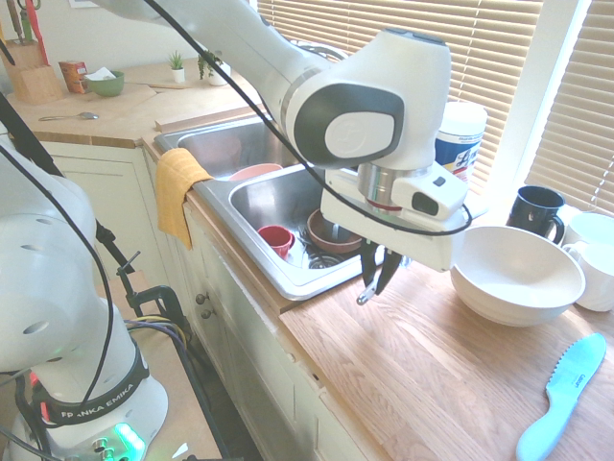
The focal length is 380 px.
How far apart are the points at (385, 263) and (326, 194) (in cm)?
12.5
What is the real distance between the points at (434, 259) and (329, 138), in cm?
20.6
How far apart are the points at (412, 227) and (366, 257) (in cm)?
10.1
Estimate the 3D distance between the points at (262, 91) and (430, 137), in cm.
19.5
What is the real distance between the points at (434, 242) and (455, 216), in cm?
3.8
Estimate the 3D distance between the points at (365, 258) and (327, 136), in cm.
24.1
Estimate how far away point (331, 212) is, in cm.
54.3
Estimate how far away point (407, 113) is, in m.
0.378
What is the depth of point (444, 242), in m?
0.432
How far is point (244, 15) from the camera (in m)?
0.382
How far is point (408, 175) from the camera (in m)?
0.419
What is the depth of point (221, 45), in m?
0.390
